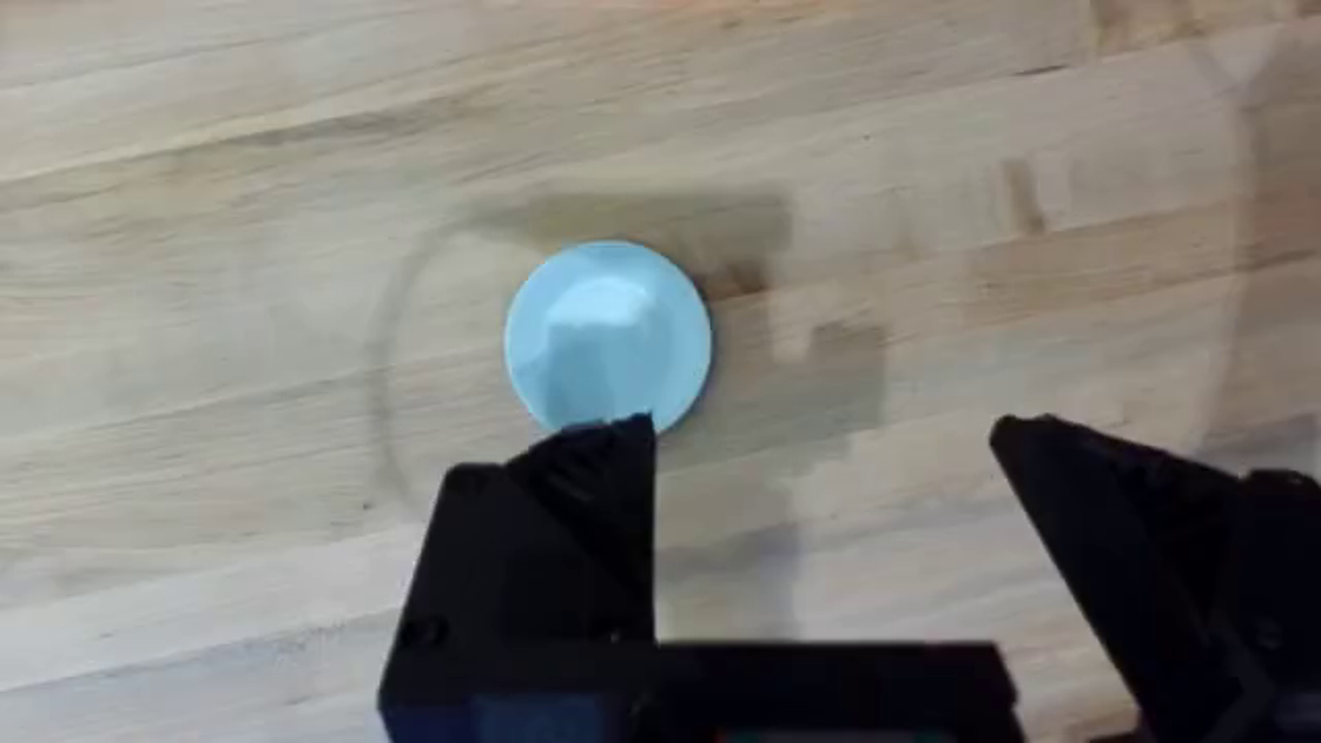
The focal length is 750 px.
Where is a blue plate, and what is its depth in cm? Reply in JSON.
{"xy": [607, 322], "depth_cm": 42.3}
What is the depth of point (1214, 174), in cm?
43.4
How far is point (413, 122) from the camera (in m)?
0.409
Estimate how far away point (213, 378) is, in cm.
41.9
